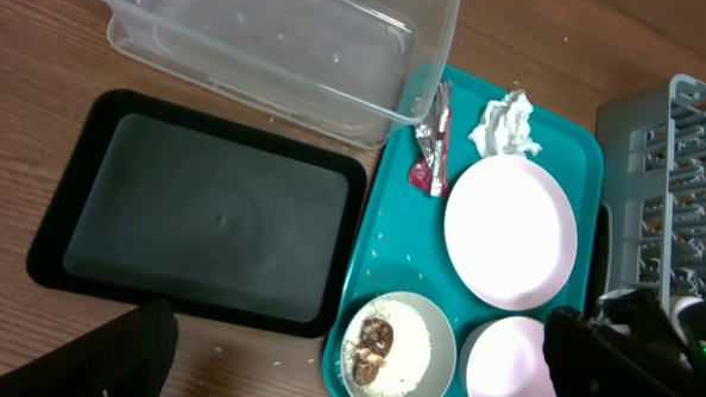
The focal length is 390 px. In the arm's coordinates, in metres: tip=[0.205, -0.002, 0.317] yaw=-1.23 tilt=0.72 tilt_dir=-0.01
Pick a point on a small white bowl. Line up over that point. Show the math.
Small white bowl: pixel (502, 363)
Spot straight below the gripper: (270, 277)
Gap right in the picture ≈ 0.267 m
Gap up in the picture ≈ -0.097 m
Picture right, in the arm's axes = (cos(yaw), sin(yaw)) = (cos(-1.23), sin(-1.23)) = (0.334, -0.942)
Picture up, in the arm's axes = (-sin(yaw), cos(yaw)) = (0.942, 0.334)
Move = gap right × picture right + gap up × picture up = 0.267 × (0.334, -0.942) + (-0.097) × (0.942, 0.334) = (-0.002, -0.284) m
New position = tip + move = (0.205, -0.002) + (-0.002, -0.284) = (0.203, -0.286) m
Length of the move = √((-0.002)² + (-0.284)²) = 0.284 m
Lined up before moving (within 0.02 m)? 0.284 ≥ 0.02, so no
